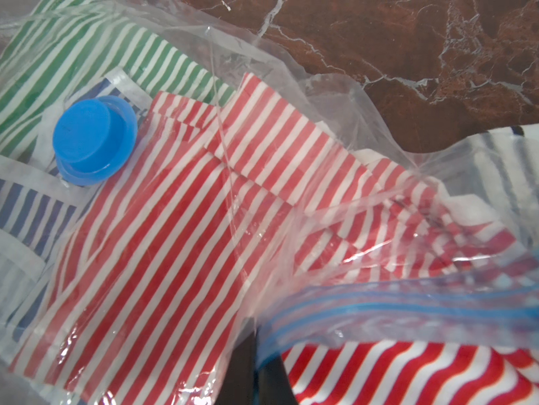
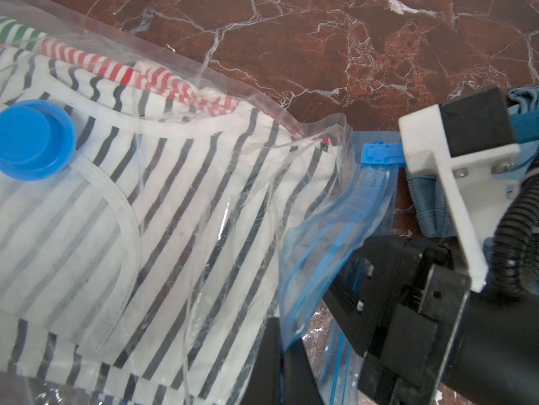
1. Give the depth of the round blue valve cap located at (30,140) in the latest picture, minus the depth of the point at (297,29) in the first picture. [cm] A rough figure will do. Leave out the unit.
-3
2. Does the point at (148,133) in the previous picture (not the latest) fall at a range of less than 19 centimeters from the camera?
Yes.
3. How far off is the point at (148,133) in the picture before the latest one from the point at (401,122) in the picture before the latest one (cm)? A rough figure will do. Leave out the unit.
19
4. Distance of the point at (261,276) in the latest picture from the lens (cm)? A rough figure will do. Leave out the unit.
17
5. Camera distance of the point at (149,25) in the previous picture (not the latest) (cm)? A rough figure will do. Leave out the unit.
17
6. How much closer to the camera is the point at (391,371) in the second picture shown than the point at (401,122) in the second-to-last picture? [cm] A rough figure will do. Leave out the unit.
9
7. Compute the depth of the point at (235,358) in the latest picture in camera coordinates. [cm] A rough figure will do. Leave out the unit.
16
